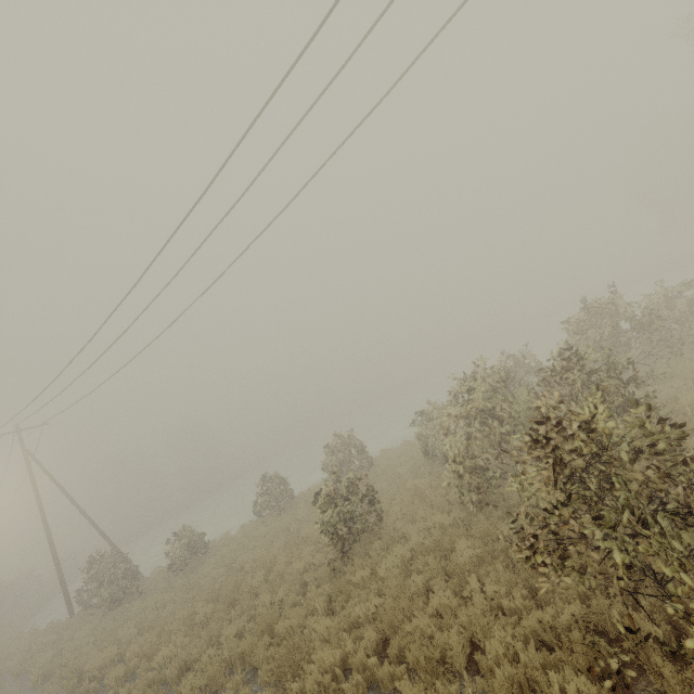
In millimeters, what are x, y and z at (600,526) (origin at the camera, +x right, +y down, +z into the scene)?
(3135, 2222, 4297)

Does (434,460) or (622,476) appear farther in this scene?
(434,460)

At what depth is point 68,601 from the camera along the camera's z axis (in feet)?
67.1

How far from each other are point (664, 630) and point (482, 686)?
256 centimetres

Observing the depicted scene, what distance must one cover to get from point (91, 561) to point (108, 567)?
1.09 meters

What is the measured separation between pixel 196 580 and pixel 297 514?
16.7 feet

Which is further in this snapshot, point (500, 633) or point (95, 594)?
point (95, 594)

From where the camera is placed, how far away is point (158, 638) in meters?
11.2

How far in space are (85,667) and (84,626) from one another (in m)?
8.69

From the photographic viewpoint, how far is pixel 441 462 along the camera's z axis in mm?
14133

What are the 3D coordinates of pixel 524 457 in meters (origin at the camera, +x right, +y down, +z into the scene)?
(2.62, 1.62, 5.12)

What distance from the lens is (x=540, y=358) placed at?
3080 centimetres

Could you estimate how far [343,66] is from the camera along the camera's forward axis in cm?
750

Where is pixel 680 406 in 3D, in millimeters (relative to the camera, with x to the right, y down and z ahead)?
(8761, 1553, 9117)

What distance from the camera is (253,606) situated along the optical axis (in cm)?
1086

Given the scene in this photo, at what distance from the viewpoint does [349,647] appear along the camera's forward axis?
6805 mm

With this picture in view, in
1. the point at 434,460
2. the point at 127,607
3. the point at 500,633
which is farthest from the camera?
the point at 127,607

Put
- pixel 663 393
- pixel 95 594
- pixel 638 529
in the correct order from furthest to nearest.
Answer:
pixel 95 594 → pixel 663 393 → pixel 638 529

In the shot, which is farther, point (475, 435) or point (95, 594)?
point (95, 594)

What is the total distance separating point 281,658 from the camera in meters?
6.88
